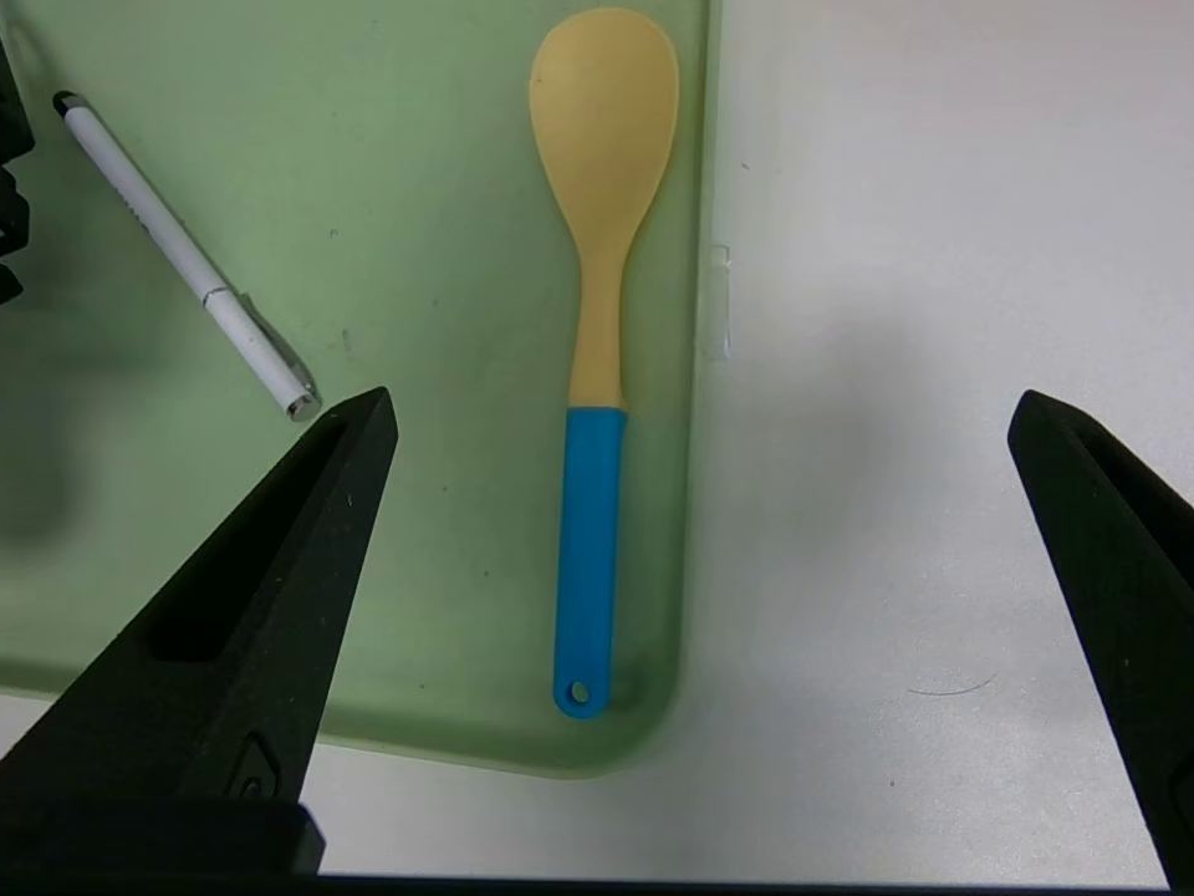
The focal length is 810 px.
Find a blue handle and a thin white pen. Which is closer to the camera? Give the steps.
Blue handle: at (587, 549), depth ≈ 20.2 cm
Thin white pen: at (294, 396), depth ≈ 23.2 cm
Comparison: 20.2 < 23.2
Closer: blue handle
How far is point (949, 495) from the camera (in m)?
0.20
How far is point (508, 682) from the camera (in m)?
0.22
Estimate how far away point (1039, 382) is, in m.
0.20
